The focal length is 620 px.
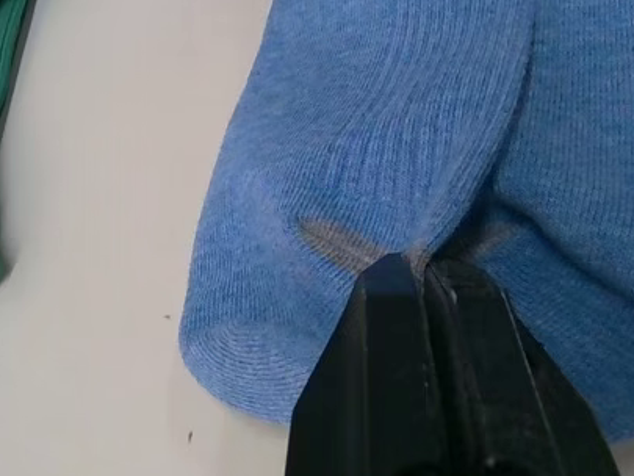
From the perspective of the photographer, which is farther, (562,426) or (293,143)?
(293,143)

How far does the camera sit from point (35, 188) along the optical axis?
205mm

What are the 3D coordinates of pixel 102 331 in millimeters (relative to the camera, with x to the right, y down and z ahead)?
(-54, 23, 160)

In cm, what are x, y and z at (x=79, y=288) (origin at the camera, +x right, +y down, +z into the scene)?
(-6.4, 1.4, 17.2)

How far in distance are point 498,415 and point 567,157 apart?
0.061 metres

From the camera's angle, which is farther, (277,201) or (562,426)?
(277,201)

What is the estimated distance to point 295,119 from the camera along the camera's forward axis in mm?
137

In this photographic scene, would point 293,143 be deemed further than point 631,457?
Yes

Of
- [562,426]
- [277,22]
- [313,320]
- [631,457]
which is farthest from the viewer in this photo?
[277,22]

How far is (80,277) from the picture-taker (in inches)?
6.83

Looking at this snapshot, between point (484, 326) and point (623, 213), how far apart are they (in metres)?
0.043

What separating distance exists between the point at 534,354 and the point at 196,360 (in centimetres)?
7.5

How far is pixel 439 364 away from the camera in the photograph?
7.1 centimetres

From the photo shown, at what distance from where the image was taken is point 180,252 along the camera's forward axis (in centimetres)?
15.9

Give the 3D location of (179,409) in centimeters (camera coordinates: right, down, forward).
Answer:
(-3.0, 3.7, 13.8)

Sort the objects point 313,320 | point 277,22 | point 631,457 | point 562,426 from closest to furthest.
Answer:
point 562,426 → point 631,457 → point 313,320 → point 277,22

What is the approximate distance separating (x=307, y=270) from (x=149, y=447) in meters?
0.056

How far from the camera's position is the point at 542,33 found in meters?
0.121

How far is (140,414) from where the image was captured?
142 mm

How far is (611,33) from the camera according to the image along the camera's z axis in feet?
0.376

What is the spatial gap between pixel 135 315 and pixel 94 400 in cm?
2.1

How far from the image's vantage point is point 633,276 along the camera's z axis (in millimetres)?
93

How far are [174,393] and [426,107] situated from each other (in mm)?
83
